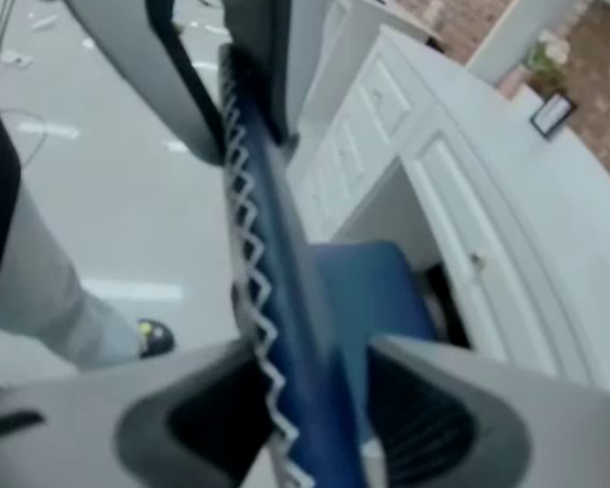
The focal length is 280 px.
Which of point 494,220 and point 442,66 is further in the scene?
point 442,66

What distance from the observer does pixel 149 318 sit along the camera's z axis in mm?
771

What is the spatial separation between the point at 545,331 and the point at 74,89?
1832 mm

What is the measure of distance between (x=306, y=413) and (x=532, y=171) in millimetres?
611

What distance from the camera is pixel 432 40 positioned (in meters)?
1.201

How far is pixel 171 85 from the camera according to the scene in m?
0.091

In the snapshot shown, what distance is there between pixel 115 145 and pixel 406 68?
1114 millimetres

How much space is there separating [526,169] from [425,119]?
0.229 meters

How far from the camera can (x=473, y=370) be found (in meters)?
0.069

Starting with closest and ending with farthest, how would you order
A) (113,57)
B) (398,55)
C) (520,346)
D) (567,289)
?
(113,57)
(567,289)
(520,346)
(398,55)

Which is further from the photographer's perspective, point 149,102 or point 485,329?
point 485,329

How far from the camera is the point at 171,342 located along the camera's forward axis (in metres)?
0.742

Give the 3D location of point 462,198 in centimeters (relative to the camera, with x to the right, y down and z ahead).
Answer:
(26.7, -7.3, 42.9)

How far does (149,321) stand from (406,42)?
42.26 inches

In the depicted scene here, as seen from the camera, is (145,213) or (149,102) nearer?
(149,102)

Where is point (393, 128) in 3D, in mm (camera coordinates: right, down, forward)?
(212, -275, 616)

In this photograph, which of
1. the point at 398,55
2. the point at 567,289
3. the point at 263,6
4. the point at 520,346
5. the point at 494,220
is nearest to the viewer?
the point at 263,6

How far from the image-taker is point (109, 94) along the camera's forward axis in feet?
3.601

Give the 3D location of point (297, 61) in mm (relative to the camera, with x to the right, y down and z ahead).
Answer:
(-4, -80, 107)

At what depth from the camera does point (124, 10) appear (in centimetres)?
6.9

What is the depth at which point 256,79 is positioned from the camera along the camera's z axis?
0.124m

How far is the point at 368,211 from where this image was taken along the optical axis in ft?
2.550

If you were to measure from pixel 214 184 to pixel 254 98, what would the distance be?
1.036 meters
